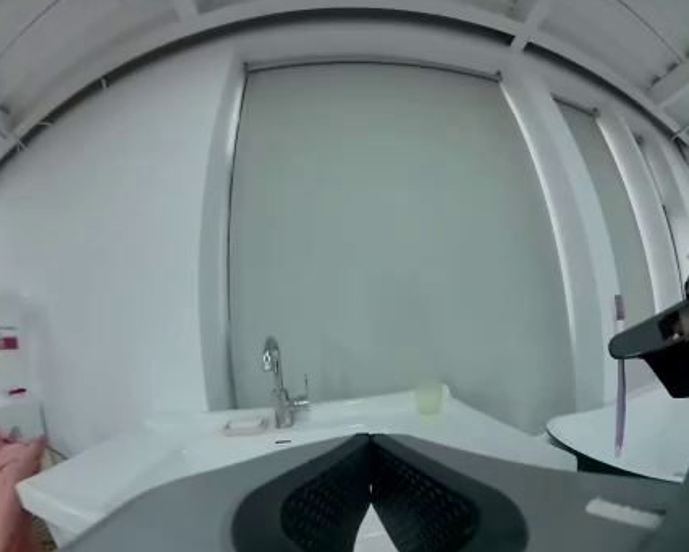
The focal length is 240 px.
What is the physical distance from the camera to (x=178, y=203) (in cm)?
81.4

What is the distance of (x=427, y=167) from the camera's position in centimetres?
105.6

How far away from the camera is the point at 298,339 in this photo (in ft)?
2.795

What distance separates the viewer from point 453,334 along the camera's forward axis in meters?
0.870

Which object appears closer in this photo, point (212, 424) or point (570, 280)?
point (212, 424)

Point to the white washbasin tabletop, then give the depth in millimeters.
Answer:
[159, 450], 449 millimeters

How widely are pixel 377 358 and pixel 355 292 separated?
259mm

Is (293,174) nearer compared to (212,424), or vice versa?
(212,424)

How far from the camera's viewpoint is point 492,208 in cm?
101.9

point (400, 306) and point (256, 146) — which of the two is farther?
point (256, 146)

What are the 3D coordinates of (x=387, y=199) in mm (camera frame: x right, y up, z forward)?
(174, 320, 1006)

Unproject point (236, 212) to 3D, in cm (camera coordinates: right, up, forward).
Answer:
(-44.0, 26.6, 98.1)

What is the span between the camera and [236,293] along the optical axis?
89.2 cm

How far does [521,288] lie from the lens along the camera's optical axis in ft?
3.040

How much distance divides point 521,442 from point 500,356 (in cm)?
62.5

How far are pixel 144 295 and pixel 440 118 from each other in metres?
1.520

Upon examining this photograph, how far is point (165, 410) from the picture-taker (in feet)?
2.093

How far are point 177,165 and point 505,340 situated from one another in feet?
4.919
